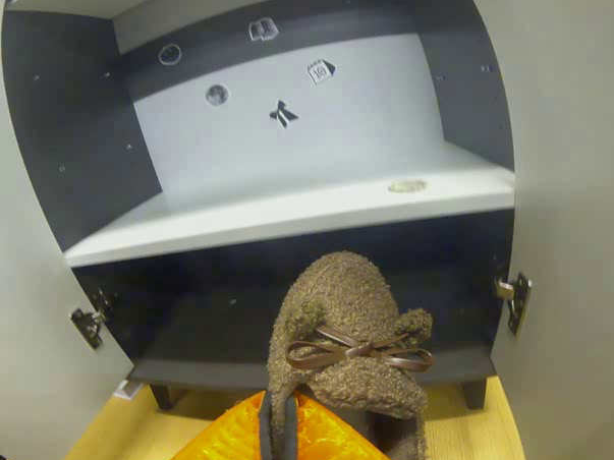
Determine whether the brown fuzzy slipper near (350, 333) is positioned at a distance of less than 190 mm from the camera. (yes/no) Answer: yes
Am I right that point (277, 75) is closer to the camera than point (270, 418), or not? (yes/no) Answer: no
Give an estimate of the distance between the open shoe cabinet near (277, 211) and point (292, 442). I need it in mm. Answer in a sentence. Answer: Point (292, 442) lies at a distance from the open shoe cabinet near (277, 211) of about 239 mm.
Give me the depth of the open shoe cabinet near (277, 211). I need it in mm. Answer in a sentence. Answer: The estimated depth of the open shoe cabinet near (277, 211) from the camera is 302 mm.
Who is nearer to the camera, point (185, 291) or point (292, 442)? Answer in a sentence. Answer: Checking point (185, 291) against point (292, 442), the one with less depth is point (292, 442).
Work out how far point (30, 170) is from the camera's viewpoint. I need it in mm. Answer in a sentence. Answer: The z-distance from the camera to point (30, 170) is 276 mm.
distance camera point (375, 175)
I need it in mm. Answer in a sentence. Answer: Along the camera's viewing axis, point (375, 175) is 363 mm out.
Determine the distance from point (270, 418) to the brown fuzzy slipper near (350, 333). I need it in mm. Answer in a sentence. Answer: Between point (270, 418) and the brown fuzzy slipper near (350, 333), the distance is 56 mm.
